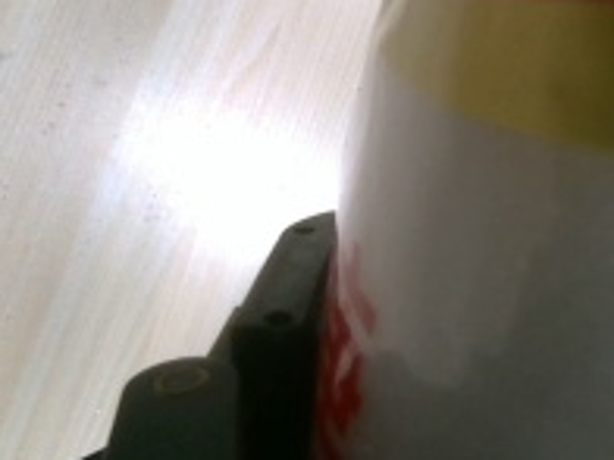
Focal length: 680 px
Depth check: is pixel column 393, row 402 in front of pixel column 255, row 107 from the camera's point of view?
yes

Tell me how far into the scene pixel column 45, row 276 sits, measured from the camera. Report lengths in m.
0.229

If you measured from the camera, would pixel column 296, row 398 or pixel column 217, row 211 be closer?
pixel column 296, row 398

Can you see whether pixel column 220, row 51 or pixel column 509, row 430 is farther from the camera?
pixel column 220, row 51

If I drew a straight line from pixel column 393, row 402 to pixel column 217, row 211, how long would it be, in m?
0.249

